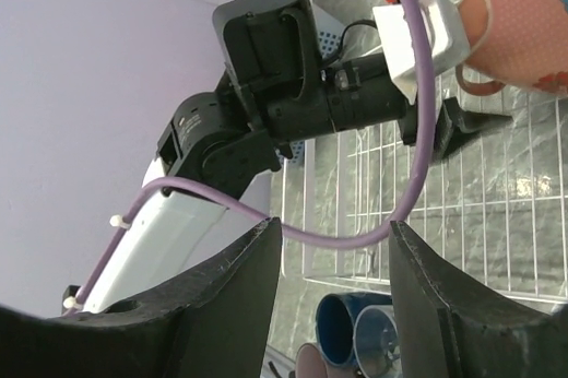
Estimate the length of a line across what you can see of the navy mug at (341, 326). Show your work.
Physical span ≈ 9.9 cm
Edges: (324, 357), (362, 291)
Span in pixels = √((362 − 324)² + (357 − 291)²) = 76 px
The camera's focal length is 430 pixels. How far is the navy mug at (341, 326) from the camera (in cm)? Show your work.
Depth = focal length × physical span ÷ span in pixels = 430 × 9.9 ÷ 76 = 56.0 cm
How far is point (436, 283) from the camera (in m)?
0.089
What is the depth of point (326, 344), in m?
0.564
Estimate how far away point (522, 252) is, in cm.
42.7
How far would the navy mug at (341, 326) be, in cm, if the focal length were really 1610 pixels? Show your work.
Depth = focal length × physical span ÷ span in pixels = 1610 × 9.9 ÷ 76 = 209.7 cm
